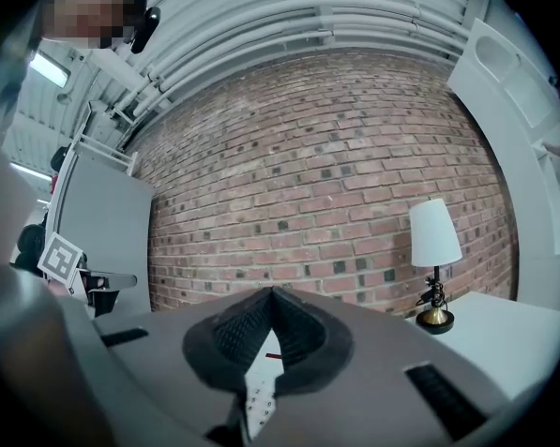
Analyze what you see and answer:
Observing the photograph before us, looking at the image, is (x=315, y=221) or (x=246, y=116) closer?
(x=315, y=221)

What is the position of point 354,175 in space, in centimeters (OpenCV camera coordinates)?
(28.4, -18.0, 49.4)

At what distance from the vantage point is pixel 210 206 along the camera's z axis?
0.628m

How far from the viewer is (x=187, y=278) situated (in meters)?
0.603

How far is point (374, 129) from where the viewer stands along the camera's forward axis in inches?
19.48

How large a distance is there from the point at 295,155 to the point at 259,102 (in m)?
0.469

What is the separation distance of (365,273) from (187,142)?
1215 mm

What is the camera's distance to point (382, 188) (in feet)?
1.514

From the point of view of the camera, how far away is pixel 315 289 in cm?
46.8

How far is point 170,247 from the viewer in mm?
661

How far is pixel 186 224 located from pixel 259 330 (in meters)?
0.739

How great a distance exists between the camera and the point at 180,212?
2.222 feet

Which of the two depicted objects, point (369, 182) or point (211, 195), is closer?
point (369, 182)

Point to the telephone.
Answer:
(260, 395)

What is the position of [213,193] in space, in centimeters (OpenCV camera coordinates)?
(-32.1, -14.5, 63.6)

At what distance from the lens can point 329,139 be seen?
0.537 metres

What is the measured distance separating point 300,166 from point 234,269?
502 millimetres

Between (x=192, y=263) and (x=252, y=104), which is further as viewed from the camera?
(x=252, y=104)
